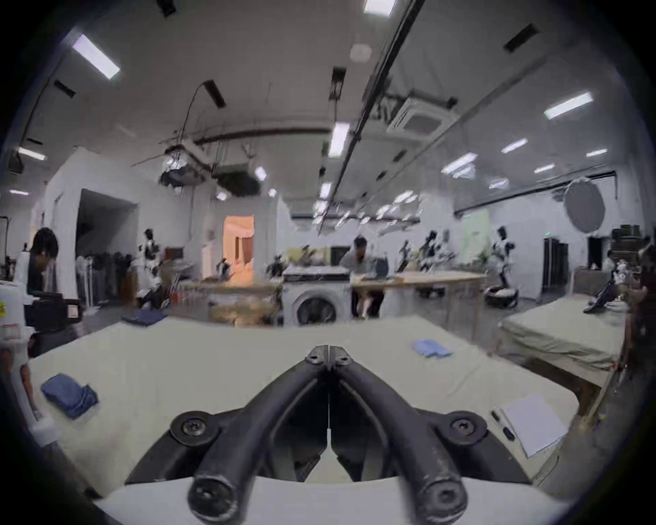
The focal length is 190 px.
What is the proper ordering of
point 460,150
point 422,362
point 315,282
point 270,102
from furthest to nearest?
point 460,150 → point 270,102 → point 315,282 → point 422,362

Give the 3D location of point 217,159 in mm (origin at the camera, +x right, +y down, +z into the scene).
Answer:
(-3857, -3604, 5496)

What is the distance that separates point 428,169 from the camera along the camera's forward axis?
6.175 metres

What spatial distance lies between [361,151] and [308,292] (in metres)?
7.596

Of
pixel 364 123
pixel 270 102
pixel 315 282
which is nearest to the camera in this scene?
pixel 315 282

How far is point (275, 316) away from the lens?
1836 mm

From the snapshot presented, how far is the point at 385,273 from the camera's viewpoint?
2.246 metres

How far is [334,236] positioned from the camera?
30.558ft

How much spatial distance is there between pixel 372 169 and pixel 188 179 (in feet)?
25.854

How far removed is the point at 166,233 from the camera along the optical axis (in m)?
4.402

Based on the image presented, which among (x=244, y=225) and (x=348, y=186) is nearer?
(x=244, y=225)

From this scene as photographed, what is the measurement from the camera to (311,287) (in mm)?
1632

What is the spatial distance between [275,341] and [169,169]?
6.339 metres

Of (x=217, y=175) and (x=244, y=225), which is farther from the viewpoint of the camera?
(x=244, y=225)

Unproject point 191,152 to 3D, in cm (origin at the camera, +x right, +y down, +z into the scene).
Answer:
(-315.4, -254.3, 331.1)

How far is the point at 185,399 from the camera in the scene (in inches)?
15.18

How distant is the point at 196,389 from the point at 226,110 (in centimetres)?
676.1

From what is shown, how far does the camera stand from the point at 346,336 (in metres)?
0.968

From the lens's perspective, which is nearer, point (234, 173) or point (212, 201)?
point (234, 173)

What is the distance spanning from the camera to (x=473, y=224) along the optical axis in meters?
4.295

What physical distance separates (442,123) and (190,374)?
14.080ft

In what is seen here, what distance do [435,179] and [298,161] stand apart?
5820mm

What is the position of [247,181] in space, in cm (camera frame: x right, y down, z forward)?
(-244.6, -248.6, 529.8)
